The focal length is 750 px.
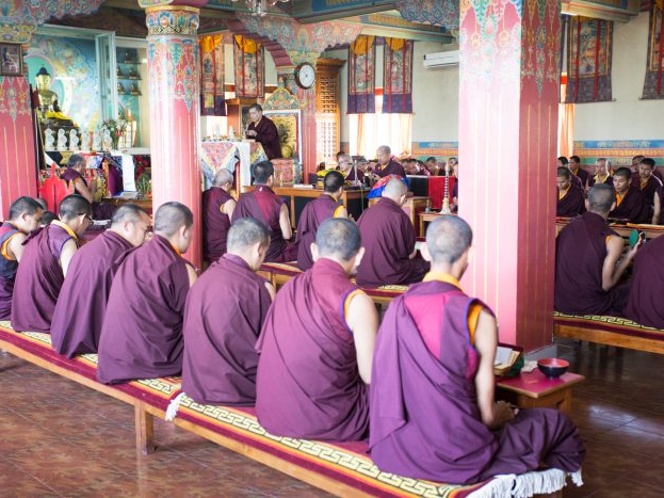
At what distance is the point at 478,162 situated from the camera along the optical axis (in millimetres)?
4464

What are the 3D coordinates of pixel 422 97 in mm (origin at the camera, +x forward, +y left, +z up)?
(16128, -1944, 3249)

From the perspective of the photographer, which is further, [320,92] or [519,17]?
[320,92]

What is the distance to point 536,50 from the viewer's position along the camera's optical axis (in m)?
4.33

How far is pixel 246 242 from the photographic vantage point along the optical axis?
3.34 meters

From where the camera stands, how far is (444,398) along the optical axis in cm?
252

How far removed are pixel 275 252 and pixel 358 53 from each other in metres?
10.7

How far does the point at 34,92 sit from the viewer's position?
923 centimetres

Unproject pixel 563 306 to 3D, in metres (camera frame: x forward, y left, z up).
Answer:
(5.22, -1.60, -0.40)

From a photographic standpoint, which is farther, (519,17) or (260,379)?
(519,17)

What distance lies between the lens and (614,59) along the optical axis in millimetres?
12948

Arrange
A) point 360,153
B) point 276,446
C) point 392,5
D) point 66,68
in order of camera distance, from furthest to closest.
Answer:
point 360,153, point 66,68, point 392,5, point 276,446

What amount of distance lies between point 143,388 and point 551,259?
101 inches

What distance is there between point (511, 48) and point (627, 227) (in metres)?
3.12

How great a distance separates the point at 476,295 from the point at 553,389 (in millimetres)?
1504

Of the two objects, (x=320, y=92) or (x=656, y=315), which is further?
(x=320, y=92)

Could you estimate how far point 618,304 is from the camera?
5.08m

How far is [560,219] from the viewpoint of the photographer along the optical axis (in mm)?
8167

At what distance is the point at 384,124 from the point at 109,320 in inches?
541

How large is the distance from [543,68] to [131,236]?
261 centimetres

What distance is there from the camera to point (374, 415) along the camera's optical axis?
107 inches

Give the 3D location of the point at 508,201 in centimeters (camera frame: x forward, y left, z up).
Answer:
(435, -102, 28)

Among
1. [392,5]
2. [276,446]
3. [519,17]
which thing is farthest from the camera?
[392,5]
